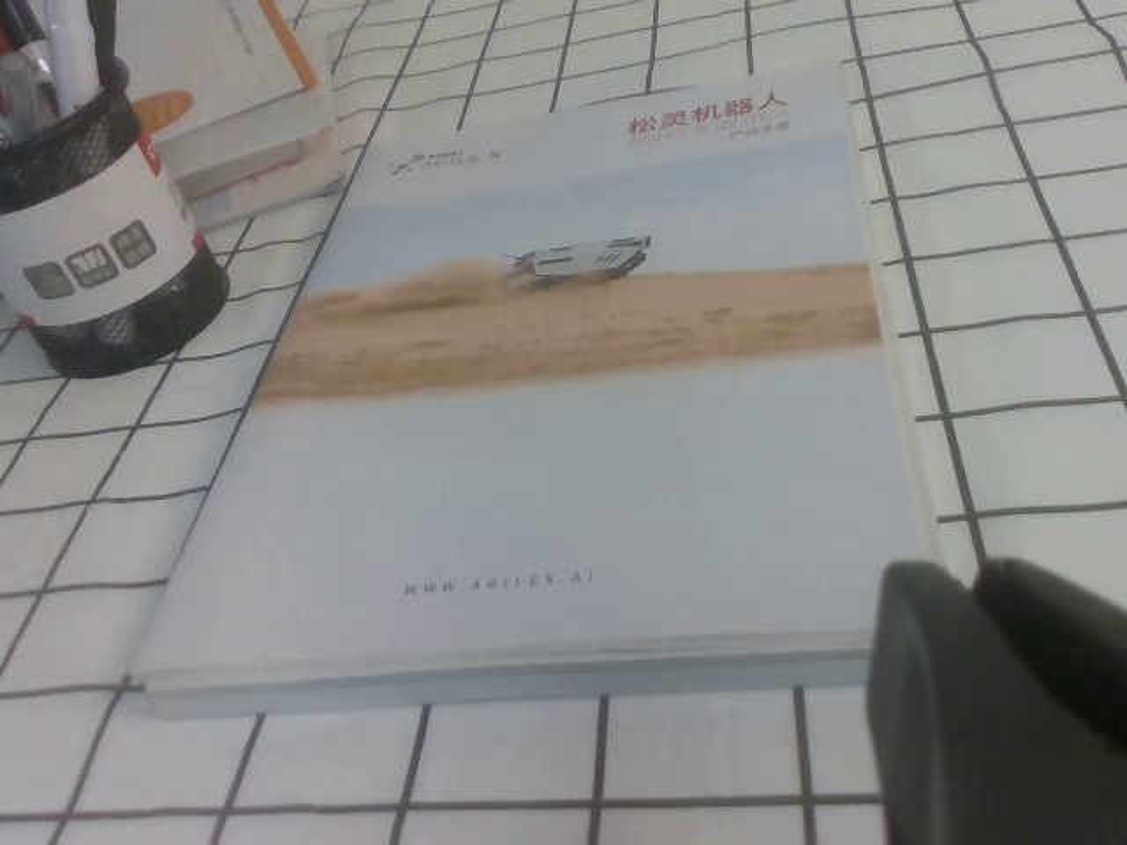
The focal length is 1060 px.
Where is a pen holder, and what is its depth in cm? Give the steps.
Position in the image: (111, 277)
Endpoints: (40, 134), (152, 361)
Size in the image = √((152 - 40)² + (361 - 134)²) = 253 px
True size ≈ 9.6 cm
Distance = focal length × true size / size in the image = 1060 × 9.6 / 253 = 40.2 cm
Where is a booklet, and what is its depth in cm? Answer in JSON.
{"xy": [573, 444], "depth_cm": 33.0}
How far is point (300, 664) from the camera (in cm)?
29.2
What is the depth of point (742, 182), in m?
0.414
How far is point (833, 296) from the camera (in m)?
0.344
